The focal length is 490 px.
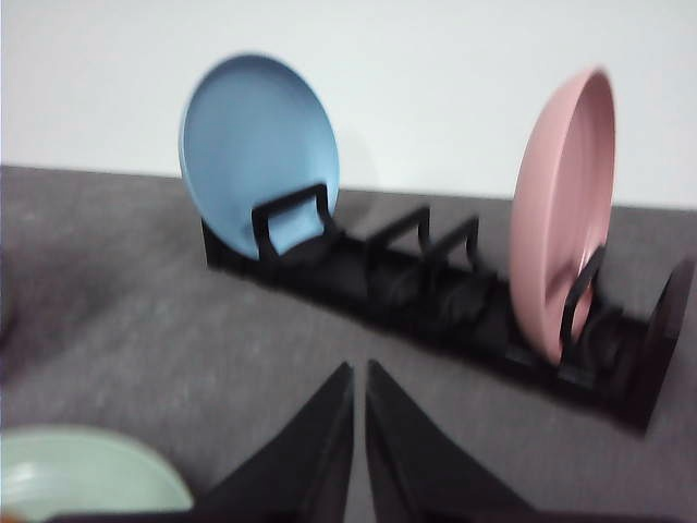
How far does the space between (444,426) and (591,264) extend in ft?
0.526

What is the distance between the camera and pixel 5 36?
740 millimetres

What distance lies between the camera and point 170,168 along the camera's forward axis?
2.586 ft

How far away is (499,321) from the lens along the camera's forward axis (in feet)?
1.351

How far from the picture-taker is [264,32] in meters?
0.677

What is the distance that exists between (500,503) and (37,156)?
3.128 ft

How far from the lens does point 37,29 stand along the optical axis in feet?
2.391

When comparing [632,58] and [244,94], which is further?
[632,58]

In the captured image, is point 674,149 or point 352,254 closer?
point 352,254

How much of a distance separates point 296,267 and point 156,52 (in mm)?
452

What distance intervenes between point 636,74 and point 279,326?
549 mm

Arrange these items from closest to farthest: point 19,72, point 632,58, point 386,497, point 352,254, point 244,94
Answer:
point 386,497
point 244,94
point 352,254
point 632,58
point 19,72

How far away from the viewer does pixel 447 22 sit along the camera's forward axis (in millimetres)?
633

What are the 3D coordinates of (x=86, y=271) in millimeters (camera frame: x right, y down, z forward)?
(-268, 11, 489)

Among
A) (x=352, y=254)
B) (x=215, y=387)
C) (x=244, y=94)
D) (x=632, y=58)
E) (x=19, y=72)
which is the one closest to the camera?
(x=215, y=387)

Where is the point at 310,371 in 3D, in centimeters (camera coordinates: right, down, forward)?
(-3.4, 8.0, 35.6)

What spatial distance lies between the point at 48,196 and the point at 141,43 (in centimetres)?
25.4

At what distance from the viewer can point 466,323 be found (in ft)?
1.317

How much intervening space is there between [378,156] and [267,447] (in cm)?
66.4

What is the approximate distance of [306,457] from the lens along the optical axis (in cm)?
8.0

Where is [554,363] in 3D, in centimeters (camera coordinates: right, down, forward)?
(12.8, 6.7, 32.1)

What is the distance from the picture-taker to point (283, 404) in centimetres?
32.5

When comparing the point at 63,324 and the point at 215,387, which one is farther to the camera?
the point at 63,324
